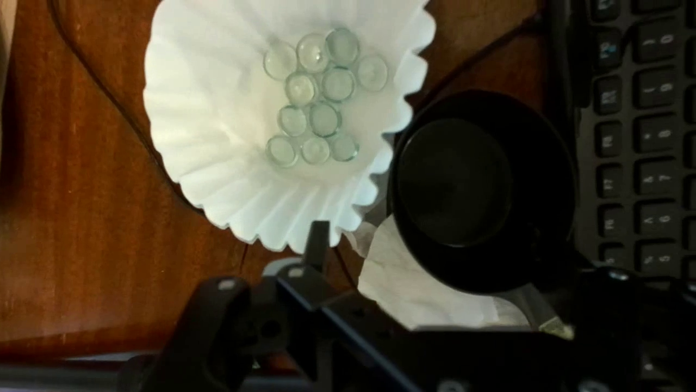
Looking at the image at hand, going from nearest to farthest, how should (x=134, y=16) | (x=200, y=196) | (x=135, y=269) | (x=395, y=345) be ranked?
(x=395, y=345) < (x=200, y=196) < (x=134, y=16) < (x=135, y=269)

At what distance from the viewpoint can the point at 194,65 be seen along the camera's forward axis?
21.6 centimetres

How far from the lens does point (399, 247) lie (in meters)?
0.213

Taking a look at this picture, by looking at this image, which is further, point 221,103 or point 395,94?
point 221,103

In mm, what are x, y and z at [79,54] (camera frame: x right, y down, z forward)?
(-186, -98, 273)

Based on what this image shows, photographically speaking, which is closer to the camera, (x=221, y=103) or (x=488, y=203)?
(x=488, y=203)

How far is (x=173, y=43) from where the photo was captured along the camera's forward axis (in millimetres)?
204

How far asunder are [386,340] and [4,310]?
467 millimetres

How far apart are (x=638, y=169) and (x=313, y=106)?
0.530 feet

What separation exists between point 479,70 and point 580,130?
57 millimetres

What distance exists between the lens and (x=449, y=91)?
0.209 meters

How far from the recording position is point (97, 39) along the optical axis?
26.5cm

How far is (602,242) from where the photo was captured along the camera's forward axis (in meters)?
0.186

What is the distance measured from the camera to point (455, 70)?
0.672ft

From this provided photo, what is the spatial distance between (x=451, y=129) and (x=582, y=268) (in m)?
0.090

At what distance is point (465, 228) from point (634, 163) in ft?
0.257

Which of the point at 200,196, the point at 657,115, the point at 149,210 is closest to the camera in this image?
the point at 657,115

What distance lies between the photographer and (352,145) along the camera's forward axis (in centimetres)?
22.7

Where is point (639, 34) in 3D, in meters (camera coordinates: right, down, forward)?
(0.116, -0.066, 0.161)

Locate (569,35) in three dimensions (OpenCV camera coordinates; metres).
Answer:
(0.092, -0.069, 0.168)

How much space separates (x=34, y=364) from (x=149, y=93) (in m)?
0.301

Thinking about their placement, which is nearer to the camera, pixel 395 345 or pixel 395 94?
pixel 395 345

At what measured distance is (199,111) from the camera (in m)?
0.229
